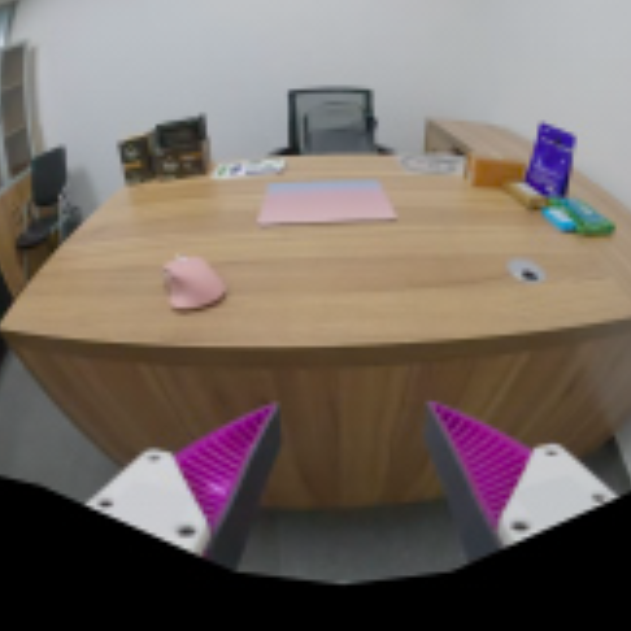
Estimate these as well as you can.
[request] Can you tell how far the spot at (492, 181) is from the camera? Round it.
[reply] about 0.72 metres
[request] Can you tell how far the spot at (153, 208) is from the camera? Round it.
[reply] about 0.71 metres
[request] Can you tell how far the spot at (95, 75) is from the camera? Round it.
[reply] about 1.47 metres
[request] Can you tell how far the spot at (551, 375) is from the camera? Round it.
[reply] about 0.45 metres
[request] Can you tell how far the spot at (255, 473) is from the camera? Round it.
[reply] about 0.11 metres
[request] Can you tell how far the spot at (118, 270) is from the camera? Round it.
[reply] about 0.52 metres
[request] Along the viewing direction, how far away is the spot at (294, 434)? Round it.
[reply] about 0.55 metres
